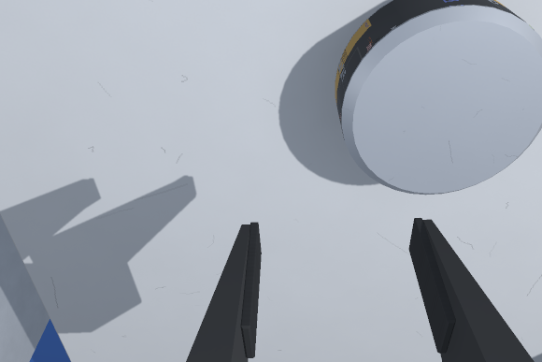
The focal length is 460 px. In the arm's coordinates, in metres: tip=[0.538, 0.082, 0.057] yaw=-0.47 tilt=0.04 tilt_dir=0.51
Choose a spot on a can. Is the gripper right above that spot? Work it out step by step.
Can: pixel (442, 90)
Spot straight below the gripper: (313, 83)
Error right in the image ≈ 0.047 m
Error up in the image ≈ 0.011 m
Image right, in the arm's axes = (cos(yaw), sin(yaw)) = (cos(-0.47), sin(-0.47)) = (0.892, -0.453)
Image up, in the arm's axes = (-sin(yaw), cos(yaw)) = (0.453, 0.892)
Move = error right × image right + error up × image up = 0.047 × (0.892, -0.453) + 0.011 × (0.453, 0.892) = (0.047, -0.011) m
Target = tip + move = (0.538, 0.082) + (0.047, -0.011) = (0.585, 0.071) m
Length of the move = √(0.047² + (-0.011)²) = 0.048 m
Lined up (within 0.02 m)? 0.048 ≥ 0.02, so no
